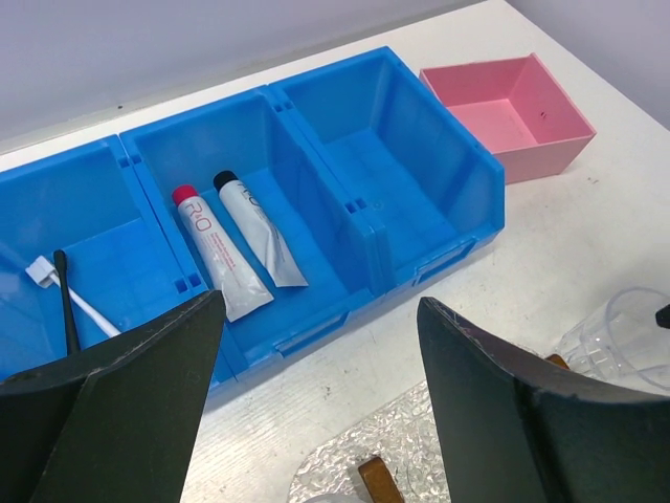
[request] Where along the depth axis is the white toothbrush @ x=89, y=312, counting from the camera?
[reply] It's roughly 15.2 inches from the lens.
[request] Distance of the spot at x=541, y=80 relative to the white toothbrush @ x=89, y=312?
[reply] Approximately 23.5 inches.
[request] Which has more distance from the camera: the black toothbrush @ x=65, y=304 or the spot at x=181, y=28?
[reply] The spot at x=181, y=28 is deeper.
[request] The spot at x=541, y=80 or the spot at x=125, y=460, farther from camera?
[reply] Probably the spot at x=541, y=80.
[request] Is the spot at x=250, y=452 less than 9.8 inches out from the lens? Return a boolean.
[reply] false
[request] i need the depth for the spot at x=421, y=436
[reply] About 14.8 inches.
